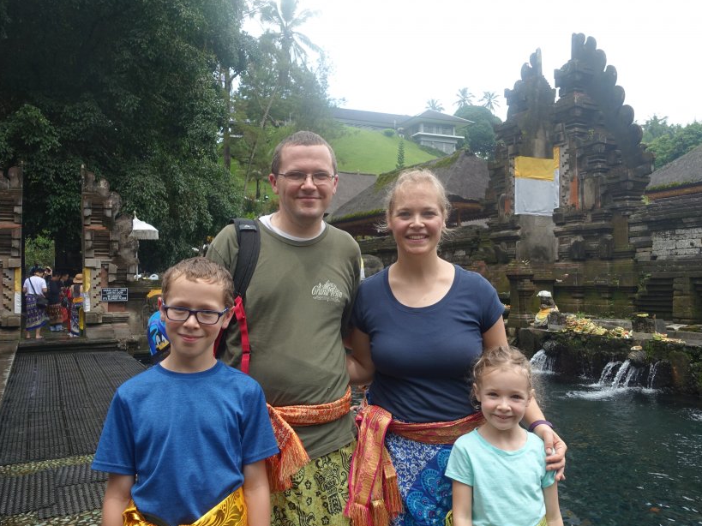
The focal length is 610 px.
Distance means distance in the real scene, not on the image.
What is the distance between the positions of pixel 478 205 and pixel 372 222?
14.1 ft

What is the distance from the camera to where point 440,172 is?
2352cm

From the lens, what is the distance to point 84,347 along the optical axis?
11104mm

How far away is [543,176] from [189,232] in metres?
11.0

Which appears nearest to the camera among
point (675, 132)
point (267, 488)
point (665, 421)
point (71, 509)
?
point (267, 488)

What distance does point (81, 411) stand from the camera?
19.5 ft

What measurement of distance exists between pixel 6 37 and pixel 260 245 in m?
16.5

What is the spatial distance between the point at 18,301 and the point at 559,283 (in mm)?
12161

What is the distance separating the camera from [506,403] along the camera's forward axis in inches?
73.3

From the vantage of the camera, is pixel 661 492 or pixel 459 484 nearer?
pixel 459 484

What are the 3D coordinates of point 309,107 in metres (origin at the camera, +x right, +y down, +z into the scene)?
(-2.39, -9.04, 35.29)

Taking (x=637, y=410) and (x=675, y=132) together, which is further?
(x=675, y=132)

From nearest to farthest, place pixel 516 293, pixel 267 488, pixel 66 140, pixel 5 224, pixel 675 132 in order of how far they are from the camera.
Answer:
pixel 267 488 < pixel 5 224 < pixel 516 293 < pixel 66 140 < pixel 675 132

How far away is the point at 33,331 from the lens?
41.8ft

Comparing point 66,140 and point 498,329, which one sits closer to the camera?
point 498,329

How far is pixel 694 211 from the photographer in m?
12.7

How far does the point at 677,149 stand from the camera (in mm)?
40058

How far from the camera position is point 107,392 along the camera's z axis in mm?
6832

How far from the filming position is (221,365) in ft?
6.05

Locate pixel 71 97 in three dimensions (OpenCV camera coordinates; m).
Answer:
(-7.80, -4.63, 16.99)

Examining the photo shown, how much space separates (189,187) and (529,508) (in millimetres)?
17648

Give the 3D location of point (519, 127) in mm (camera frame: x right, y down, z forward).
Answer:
(5006, -4045, 18045)

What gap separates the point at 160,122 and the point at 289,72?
17.9 metres
